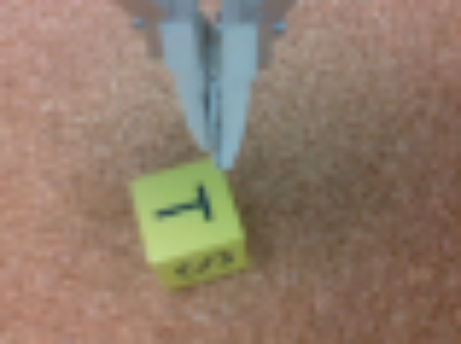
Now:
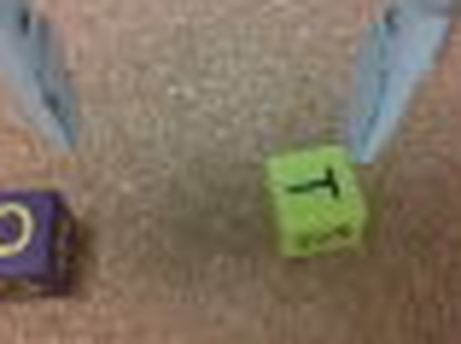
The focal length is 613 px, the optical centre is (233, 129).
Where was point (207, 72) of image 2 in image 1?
[85, 82]
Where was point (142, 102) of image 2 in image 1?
[12, 123]
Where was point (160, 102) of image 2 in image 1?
[31, 120]
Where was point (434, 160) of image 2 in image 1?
[336, 159]
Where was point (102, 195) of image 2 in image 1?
out of view
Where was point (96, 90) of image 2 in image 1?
out of view
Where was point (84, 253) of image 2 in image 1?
out of view
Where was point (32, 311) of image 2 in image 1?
out of view
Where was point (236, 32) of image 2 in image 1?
[117, 32]
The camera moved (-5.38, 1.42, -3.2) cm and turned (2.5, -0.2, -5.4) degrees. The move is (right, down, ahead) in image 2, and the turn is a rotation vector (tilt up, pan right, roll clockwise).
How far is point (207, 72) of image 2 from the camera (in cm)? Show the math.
In image 1: (85, 82)
Lens distortion: small
With the camera's turn undone = (85, 82) rotated by (-2.5, 0.2, 5.4) degrees = (91, 95)
Shift in x = 91 − 207 = -116 px
Pixels from centre = 91 − 233 = -142 px
Depth = (focal length × move right − pixels from centre × move ahead) / shift = (613 × (-5.38) − (-142) × (-3.2)) / (-116) = (-3297.94 − 454.4) / (-116) = -3752.34 / (-116) = 32.3 cm
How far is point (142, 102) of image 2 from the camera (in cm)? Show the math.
In image 1: (12, 123)
Lens distortion: small
With the camera's turn undone = (12, 123) rotated by (-2.5, 0.2, 5.4) degrees = (15, 129)
Shift in x = 15 − 142 = -127 px
Pixels from centre = 15 − 233 = -218 px
Depth = (focal length × move right − pixels from centre × move ahead) / shift = (613 × (-5.38) − (-218) × (-3.2)) / (-127) = (-3297.94 − 697.6) / (-127) = -3995.54 / (-127) = 31.5 cm
